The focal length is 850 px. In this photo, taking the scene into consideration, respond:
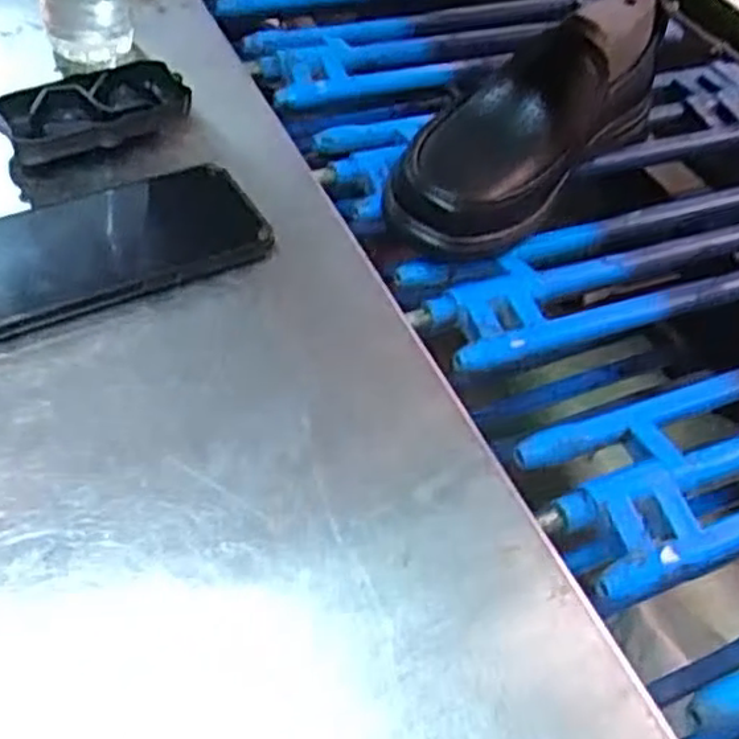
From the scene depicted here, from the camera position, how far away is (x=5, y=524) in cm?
34.4

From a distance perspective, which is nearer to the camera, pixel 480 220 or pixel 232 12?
pixel 480 220

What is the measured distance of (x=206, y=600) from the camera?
0.340m

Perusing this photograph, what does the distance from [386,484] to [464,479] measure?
36mm

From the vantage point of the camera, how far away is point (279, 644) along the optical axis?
1.078 ft

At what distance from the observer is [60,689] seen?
31.6 centimetres

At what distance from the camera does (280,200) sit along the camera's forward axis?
0.500 metres

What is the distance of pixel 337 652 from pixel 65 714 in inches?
4.04

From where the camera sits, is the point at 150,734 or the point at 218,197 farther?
the point at 218,197

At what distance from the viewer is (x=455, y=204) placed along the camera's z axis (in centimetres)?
50.7

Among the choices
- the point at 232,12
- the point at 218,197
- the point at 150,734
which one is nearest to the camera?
the point at 150,734

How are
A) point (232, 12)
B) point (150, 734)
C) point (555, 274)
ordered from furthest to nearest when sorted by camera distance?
point (232, 12) → point (555, 274) → point (150, 734)

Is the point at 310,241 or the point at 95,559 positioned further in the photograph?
the point at 310,241

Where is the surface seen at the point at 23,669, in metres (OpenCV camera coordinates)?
(-0.129, 0.112, 0.316)

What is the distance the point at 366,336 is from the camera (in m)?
0.431

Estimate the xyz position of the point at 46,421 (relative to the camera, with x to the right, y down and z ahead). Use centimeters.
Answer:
(-14.6, 2.3, 38.1)

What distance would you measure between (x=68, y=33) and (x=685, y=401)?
1.536ft

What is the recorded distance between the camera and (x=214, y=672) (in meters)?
0.323

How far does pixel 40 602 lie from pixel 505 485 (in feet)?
0.668

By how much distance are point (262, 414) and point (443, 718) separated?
6.17 inches

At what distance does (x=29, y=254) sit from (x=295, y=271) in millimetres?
138

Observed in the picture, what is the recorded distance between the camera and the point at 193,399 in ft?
1.321

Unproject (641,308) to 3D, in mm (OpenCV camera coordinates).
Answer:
(171, -38, 537)
